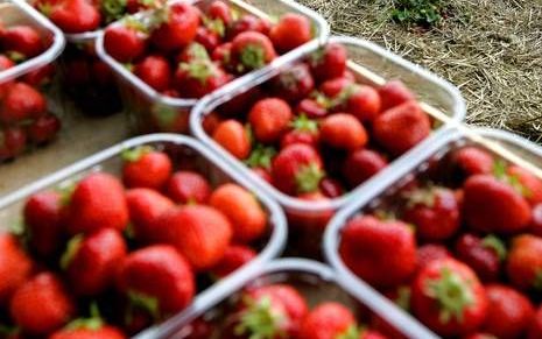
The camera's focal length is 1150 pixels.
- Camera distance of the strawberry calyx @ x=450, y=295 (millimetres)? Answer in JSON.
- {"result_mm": 566}
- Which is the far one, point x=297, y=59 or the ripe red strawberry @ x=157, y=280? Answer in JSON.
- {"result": "point x=297, y=59"}
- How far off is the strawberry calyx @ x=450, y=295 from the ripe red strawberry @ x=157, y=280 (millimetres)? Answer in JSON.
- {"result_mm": 143}
